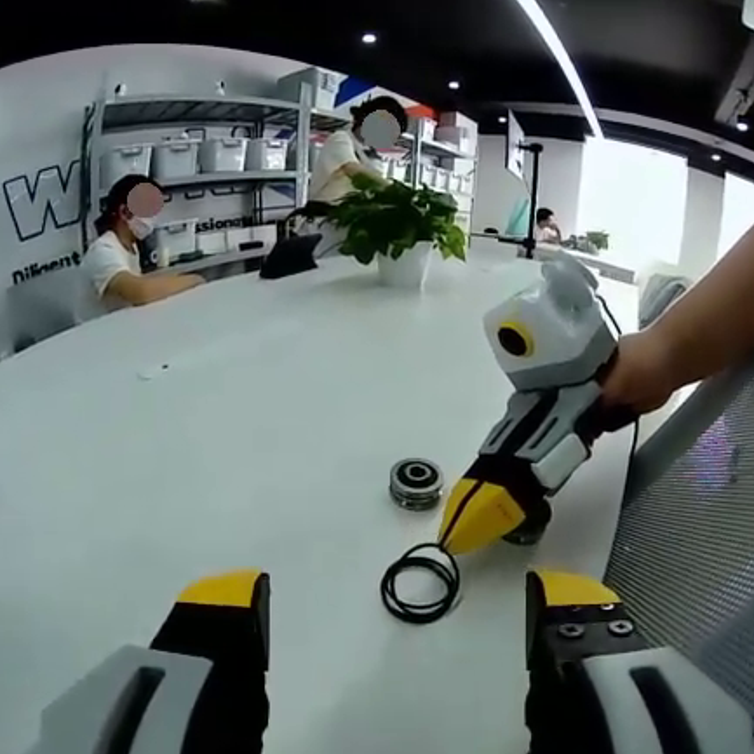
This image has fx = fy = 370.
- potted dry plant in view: 0
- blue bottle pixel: Not in frame
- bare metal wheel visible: 1
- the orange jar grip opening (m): Not in this picture
